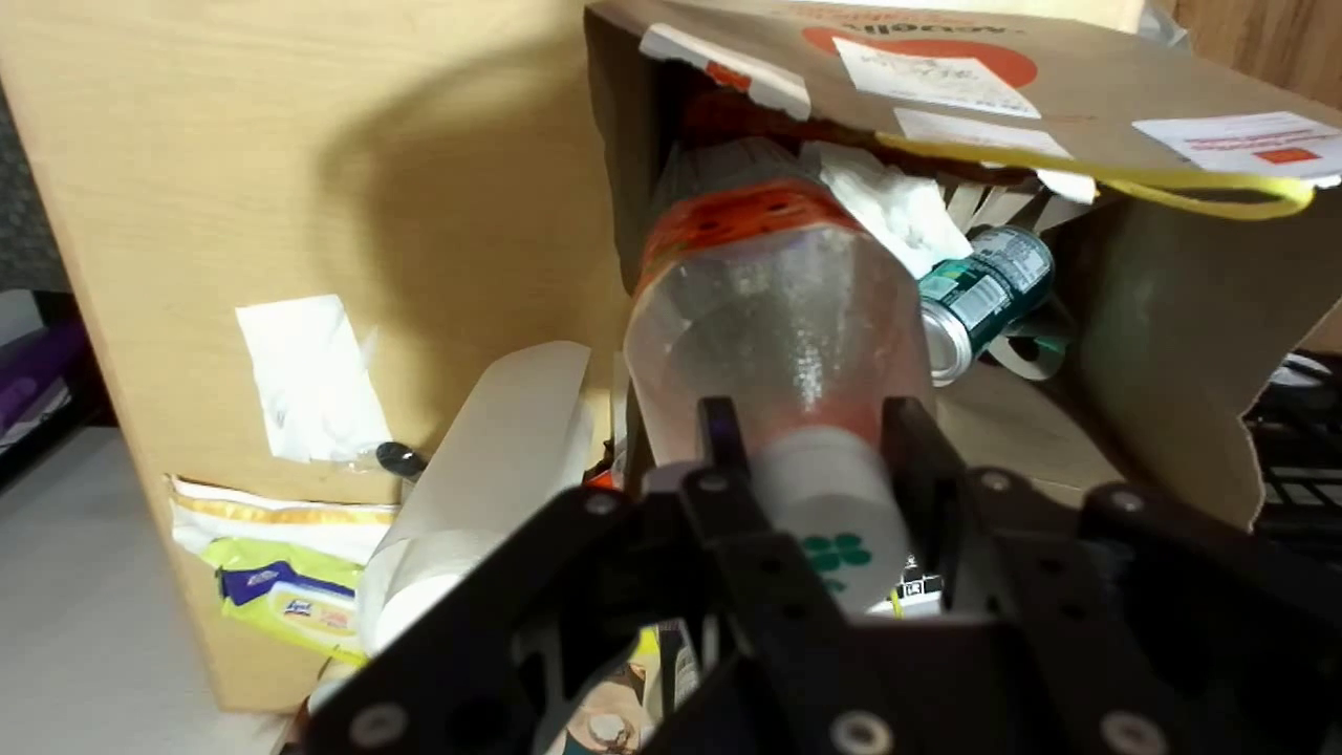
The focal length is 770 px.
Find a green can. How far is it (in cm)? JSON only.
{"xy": [986, 293], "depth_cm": 43.6}
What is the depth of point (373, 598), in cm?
47.8
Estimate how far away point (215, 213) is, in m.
0.658
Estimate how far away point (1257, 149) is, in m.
0.276
